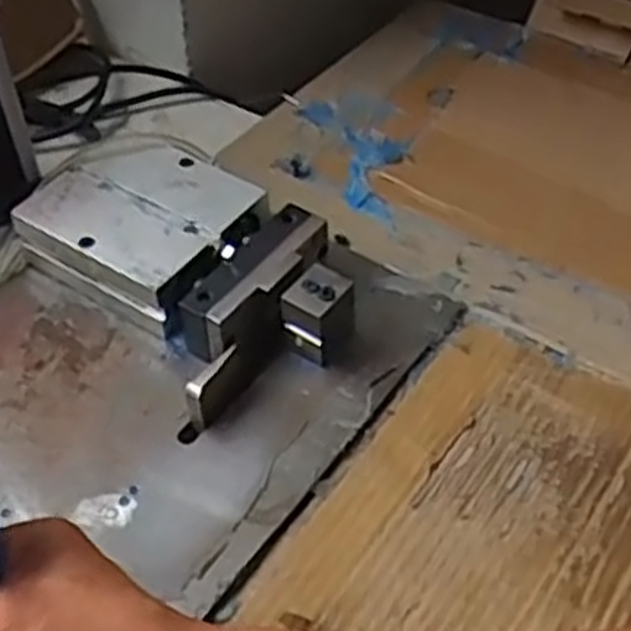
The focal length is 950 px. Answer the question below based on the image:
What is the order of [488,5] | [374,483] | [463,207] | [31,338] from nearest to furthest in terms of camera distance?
[374,483] → [31,338] → [463,207] → [488,5]

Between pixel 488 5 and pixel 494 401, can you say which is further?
pixel 488 5

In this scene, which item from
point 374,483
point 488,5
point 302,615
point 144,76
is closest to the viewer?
point 302,615

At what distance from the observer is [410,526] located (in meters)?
0.45

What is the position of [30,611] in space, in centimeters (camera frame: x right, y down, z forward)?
(-9.2, 9.5, 30.9)

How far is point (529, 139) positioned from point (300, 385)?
27.1cm

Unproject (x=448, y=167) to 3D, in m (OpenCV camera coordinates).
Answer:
(0.089, -0.098, 0.631)

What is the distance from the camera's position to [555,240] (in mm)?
584

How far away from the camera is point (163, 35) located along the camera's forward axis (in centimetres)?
69.6

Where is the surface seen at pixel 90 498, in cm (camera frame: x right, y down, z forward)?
(-10.7, 8.7, 45.3)

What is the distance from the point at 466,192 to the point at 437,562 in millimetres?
262

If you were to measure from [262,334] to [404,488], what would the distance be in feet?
0.36

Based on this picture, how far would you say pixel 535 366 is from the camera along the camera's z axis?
512 mm

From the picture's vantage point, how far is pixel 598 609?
16.55 inches

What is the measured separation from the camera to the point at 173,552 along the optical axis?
434 millimetres

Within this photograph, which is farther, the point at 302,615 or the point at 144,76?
the point at 144,76

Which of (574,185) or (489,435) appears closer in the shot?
(489,435)

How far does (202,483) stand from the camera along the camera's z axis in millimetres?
458

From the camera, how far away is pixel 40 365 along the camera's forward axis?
0.51 metres

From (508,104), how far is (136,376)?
0.35 metres

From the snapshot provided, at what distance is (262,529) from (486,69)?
1.393 feet

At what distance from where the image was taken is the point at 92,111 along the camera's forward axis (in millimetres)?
678

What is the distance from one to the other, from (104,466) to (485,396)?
0.650 feet
